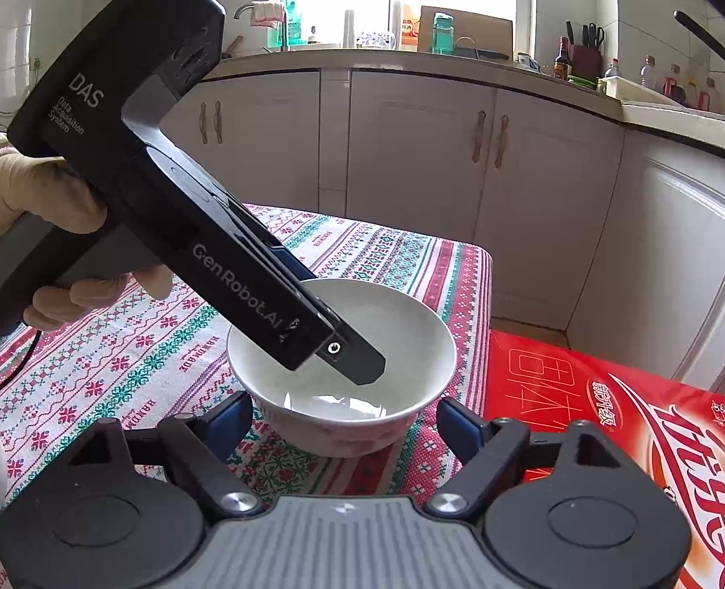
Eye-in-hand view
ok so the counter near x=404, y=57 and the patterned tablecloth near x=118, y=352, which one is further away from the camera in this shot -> The counter
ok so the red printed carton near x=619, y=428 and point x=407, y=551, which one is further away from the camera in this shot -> The red printed carton near x=619, y=428
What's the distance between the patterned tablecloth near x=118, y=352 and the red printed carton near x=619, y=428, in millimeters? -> 379 millimeters
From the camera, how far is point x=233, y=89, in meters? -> 0.913 meters
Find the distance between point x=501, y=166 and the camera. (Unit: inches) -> 33.9 inches
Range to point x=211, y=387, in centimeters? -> 20.3 centimeters
